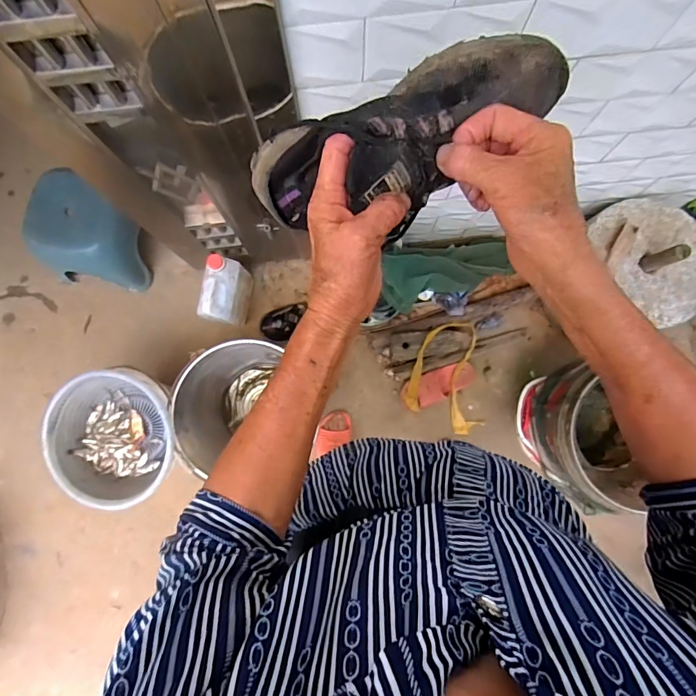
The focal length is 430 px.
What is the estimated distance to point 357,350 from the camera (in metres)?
1.227

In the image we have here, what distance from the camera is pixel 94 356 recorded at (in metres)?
1.232

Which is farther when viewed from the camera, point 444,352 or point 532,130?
point 444,352

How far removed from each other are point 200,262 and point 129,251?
18.3cm

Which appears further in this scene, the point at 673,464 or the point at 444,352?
the point at 444,352

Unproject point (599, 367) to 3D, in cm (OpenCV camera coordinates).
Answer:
(16.6, 1.3, 28.2)

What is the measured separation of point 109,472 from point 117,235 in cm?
57.3

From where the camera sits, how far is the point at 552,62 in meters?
0.271

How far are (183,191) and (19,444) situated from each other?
2.990 feet

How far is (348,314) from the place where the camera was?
0.297m

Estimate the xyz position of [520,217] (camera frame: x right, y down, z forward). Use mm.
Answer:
(101, -76, 250)

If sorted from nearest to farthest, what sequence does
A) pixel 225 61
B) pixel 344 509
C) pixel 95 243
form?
pixel 344 509, pixel 225 61, pixel 95 243

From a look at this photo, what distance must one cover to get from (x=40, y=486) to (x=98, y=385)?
1.455 ft

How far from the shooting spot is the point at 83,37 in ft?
1.596

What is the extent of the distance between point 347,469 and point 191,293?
93.3 cm

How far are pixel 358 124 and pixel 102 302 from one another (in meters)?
1.206

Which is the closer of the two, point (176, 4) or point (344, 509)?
point (344, 509)

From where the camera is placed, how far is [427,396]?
1.174 meters

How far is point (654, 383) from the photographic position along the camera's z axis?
0.848ft

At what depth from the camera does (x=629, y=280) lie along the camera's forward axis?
1.020 m

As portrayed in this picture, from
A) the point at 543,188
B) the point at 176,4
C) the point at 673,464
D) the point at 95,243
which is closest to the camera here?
the point at 543,188

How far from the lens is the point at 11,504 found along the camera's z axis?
1.181 m

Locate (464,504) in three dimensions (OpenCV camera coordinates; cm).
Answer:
(8.6, 11.6, 31.7)
